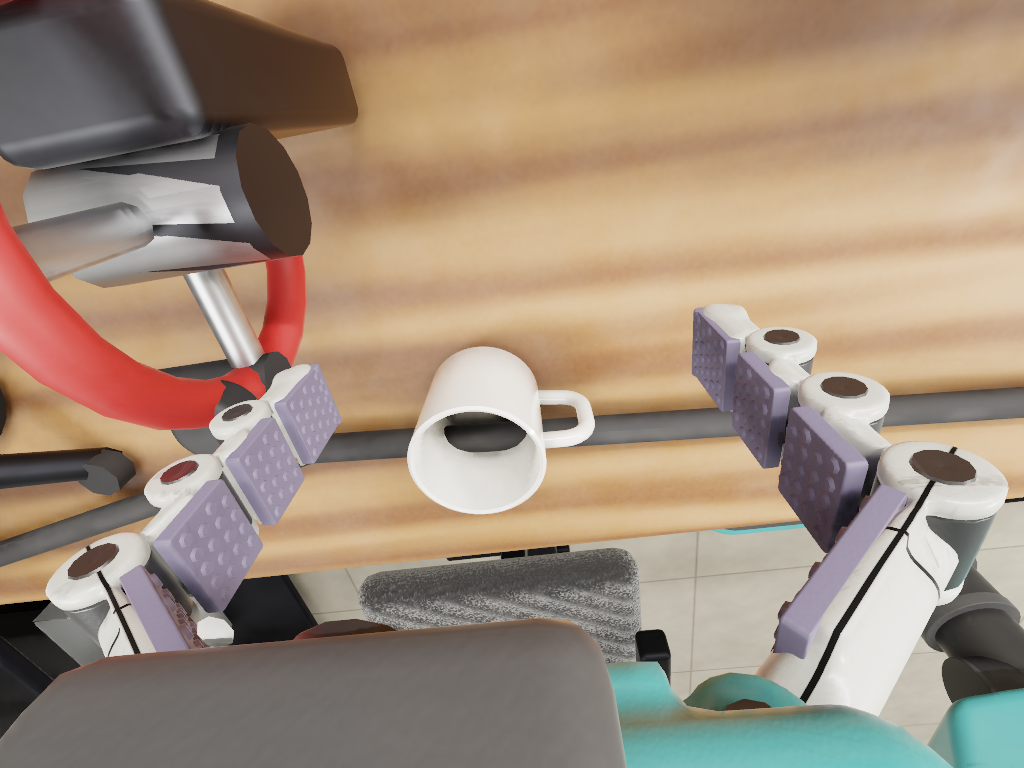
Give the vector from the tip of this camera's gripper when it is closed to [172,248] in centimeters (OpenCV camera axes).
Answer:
(-11.1, -4.0, 0.6)

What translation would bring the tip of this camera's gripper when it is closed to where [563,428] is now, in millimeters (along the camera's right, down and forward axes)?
(42, 40, 216)

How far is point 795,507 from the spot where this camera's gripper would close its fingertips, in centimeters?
8.6

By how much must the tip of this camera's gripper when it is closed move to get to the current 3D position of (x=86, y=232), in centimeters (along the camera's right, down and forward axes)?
(-11.4, -3.6, -2.2)

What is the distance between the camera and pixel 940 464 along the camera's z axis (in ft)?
0.236

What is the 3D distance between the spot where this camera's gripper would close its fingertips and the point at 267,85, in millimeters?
143

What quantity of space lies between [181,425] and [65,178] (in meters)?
0.087

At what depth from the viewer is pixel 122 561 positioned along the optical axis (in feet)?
0.274

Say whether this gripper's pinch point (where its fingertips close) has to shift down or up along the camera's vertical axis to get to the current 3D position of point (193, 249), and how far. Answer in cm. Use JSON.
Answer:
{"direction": "up", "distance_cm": 4.0}

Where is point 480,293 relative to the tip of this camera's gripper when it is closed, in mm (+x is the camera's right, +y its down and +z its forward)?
(-21, -60, 189)

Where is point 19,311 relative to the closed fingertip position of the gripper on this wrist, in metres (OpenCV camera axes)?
(-0.112, -0.011, -0.042)

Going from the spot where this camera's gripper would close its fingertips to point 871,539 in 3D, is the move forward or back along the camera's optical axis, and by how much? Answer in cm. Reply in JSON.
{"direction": "back", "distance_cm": 8.5}

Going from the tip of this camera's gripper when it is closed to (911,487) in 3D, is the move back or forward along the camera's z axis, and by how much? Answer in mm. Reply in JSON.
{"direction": "back", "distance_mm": 80}

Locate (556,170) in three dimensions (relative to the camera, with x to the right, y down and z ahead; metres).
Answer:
(0.028, -0.136, 0.297)

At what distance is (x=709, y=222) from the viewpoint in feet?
1.025

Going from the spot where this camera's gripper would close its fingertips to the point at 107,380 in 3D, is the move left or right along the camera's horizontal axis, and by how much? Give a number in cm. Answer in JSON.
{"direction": "left", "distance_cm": 10.7}

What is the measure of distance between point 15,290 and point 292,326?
0.115 meters

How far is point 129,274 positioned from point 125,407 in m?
0.060

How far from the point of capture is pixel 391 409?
39.0cm

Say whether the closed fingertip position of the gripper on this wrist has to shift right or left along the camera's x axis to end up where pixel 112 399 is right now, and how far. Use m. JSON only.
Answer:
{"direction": "left", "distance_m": 0.109}
